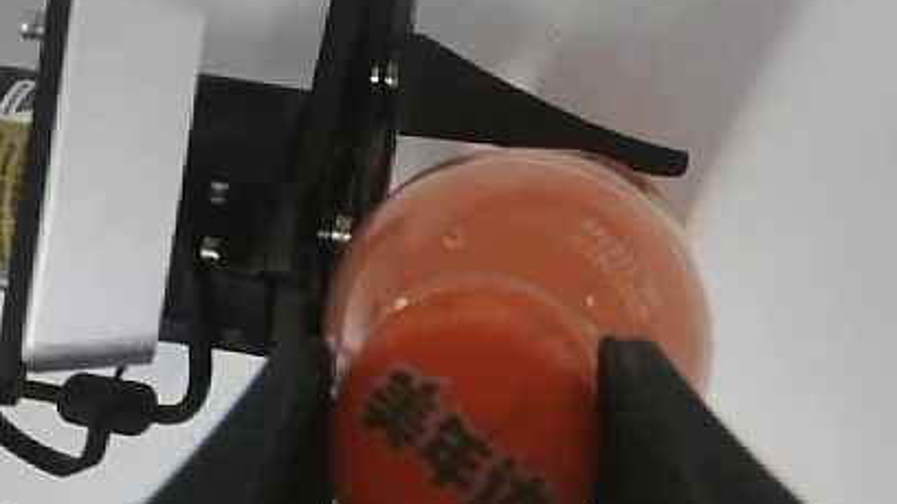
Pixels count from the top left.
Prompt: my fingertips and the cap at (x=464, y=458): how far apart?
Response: Close to 13mm.

